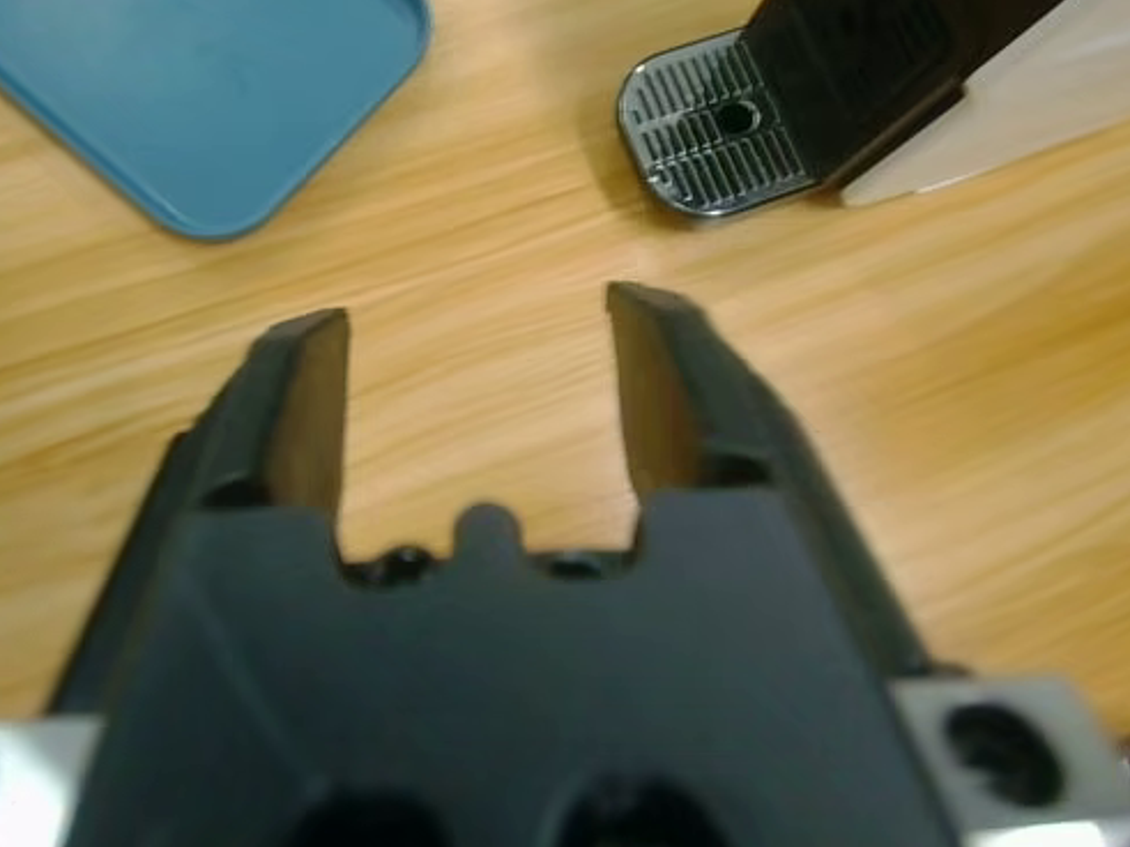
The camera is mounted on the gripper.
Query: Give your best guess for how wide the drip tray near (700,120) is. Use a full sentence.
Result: The drip tray near (700,120) is roughly 0.072 m across.
